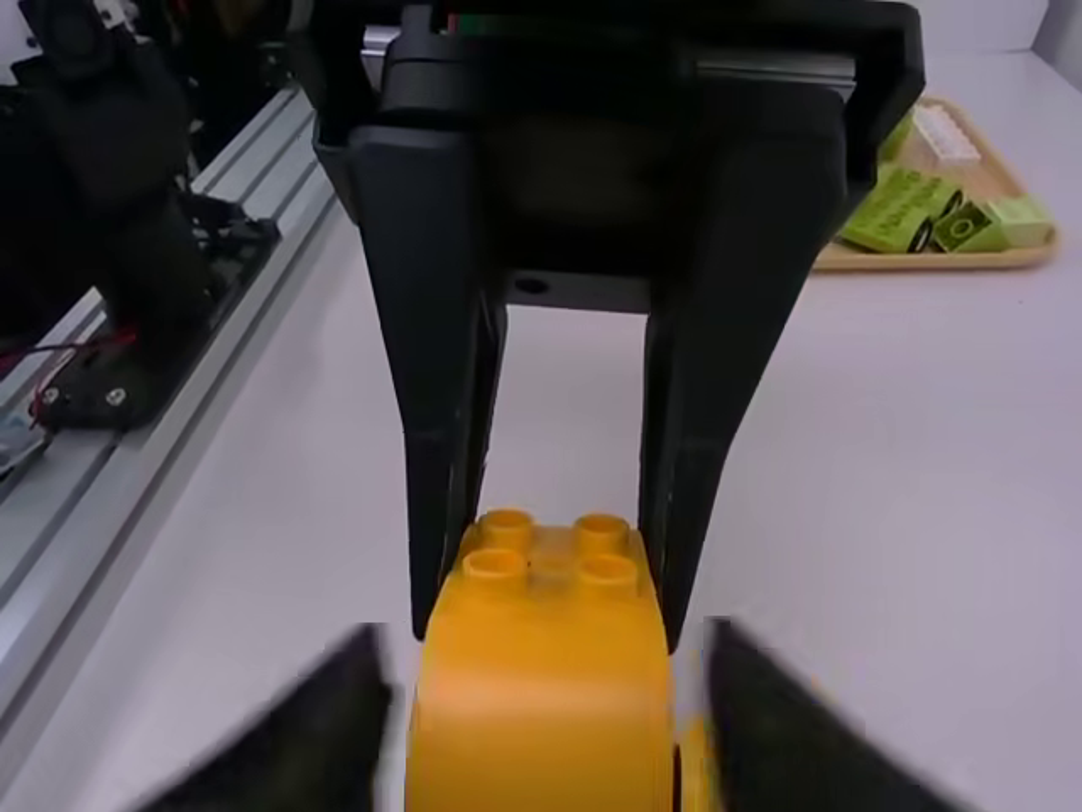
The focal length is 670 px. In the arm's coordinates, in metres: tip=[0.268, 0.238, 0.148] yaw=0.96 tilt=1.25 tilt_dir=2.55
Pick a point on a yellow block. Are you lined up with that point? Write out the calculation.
Yellow block: at (543, 714)
Spot straight below the gripper: (547, 657)
Error right in the picture ~ -0.001 m
Error up in the picture ~ -0.011 m
Picture right, in the arm's axes = (cos(yaw), sin(yaw)) = (cos(0.96), sin(0.96)) = (0.574, 0.819)
Picture up, in the arm's axes = (-sin(yaw), cos(yaw)) = (-0.819, 0.574)
Move = error right * picture right + error up * picture up = -0.001 * (0.574, 0.819) + (-0.011) * (-0.819, 0.574) = (0.008, -0.007) m
Goal = tip + move = (0.268, 0.238) + (0.008, -0.007) = (0.276, 0.231) m
Distance to move = sqrt(0.008**2 + (-0.007)**2) = 0.011 m
Lined up (within 0.02 m)? 0.011 < 0.02, so yes
